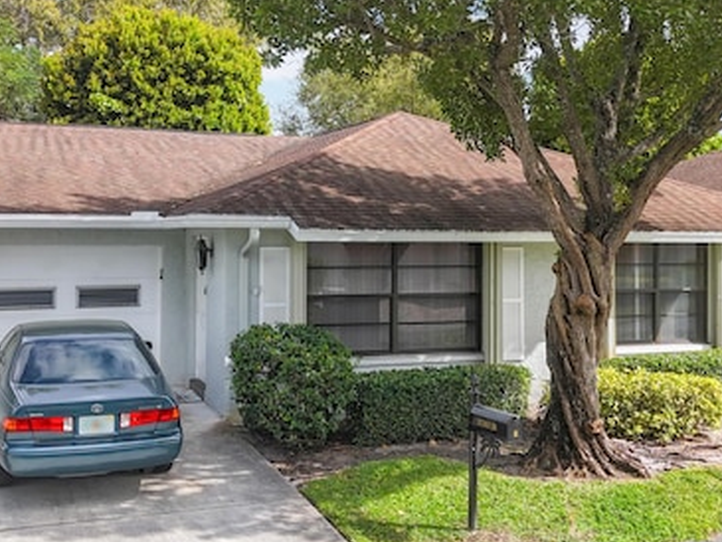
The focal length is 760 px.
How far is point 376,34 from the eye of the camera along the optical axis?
8188mm

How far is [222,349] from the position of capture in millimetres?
10068

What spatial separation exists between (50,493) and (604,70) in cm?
767

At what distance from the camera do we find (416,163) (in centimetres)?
1224

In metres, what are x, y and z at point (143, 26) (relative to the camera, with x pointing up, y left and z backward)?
(7.87, 7.02, -24.03)

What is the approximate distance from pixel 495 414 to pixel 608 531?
151 centimetres

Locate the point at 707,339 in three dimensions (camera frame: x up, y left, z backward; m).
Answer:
(-1.06, -5.44, -12.35)

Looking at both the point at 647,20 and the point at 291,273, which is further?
the point at 291,273

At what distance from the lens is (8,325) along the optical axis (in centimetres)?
1120

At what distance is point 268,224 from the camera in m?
9.11

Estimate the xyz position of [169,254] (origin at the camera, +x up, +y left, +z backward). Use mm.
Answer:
(272, 3062, -12049)

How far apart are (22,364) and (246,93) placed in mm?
19410

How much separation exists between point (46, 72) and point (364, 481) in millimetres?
22198

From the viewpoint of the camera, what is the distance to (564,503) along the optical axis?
7.11 m

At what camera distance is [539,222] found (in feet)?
34.9

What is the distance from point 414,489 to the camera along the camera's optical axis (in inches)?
287

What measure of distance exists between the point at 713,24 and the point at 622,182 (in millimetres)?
3462

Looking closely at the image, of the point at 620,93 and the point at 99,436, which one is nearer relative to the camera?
the point at 99,436

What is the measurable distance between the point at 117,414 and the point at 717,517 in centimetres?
536

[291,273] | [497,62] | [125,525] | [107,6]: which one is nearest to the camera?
[125,525]

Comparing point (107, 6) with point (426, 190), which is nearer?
point (426, 190)

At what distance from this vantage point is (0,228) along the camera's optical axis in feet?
35.6

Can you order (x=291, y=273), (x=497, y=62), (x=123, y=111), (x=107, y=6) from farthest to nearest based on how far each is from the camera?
(x=107, y=6) > (x=123, y=111) > (x=291, y=273) > (x=497, y=62)
